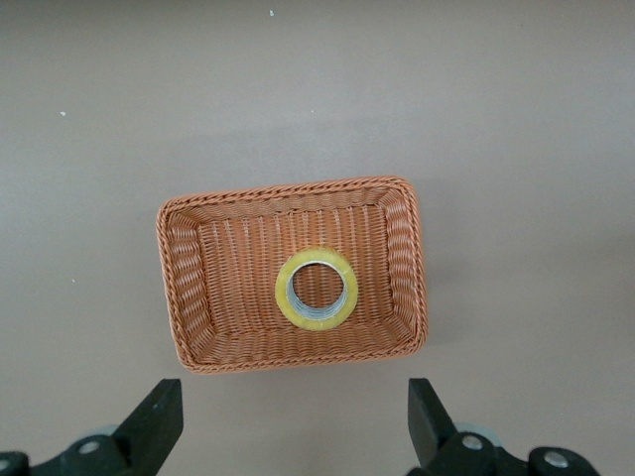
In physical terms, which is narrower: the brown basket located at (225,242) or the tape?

the tape

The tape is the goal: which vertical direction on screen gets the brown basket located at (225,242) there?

down

